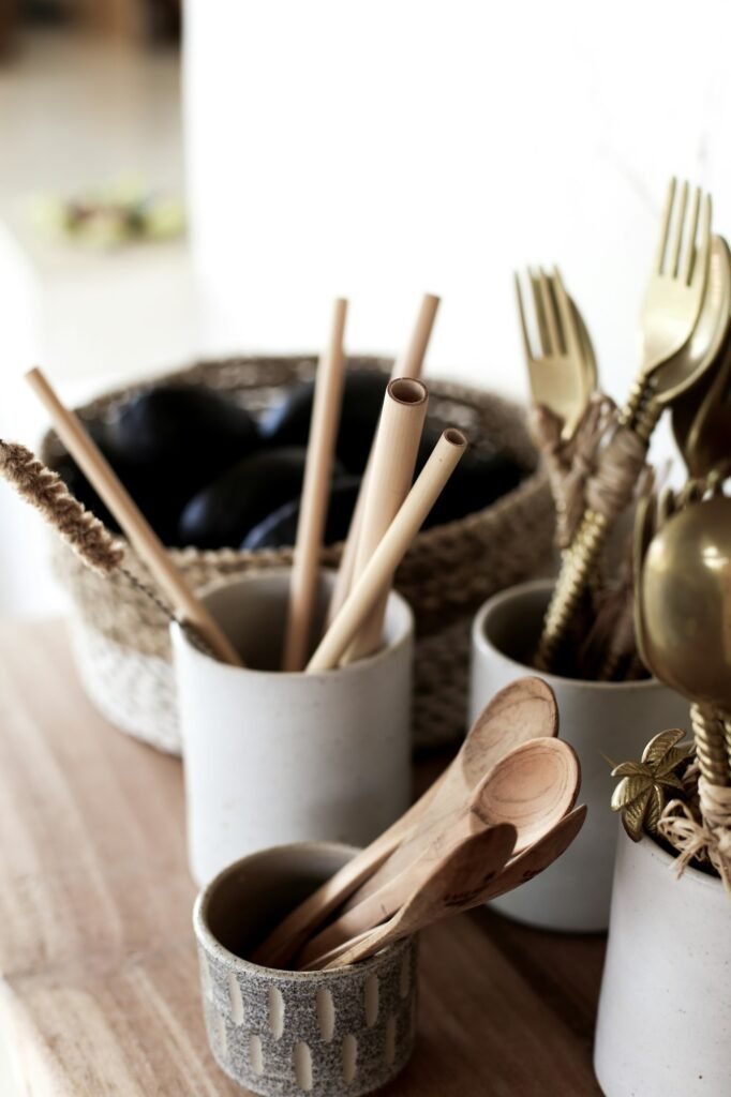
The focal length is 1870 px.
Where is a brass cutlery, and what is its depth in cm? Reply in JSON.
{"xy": [655, 380], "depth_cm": 61.5}
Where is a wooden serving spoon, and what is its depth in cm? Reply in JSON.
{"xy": [429, 811], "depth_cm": 60.1}
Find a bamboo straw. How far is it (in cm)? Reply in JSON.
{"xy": [316, 493], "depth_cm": 68.1}
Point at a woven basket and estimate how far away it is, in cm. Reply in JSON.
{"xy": [423, 572], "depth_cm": 72.0}
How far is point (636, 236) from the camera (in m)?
0.74
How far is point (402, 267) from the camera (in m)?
0.96
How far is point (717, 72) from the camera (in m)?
0.68
